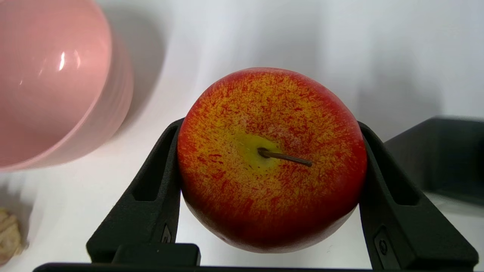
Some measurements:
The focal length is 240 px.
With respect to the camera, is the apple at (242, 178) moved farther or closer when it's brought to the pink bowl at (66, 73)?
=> farther
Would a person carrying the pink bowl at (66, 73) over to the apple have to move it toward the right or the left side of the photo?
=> right
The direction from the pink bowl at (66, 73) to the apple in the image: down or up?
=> down
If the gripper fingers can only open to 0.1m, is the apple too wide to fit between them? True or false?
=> false
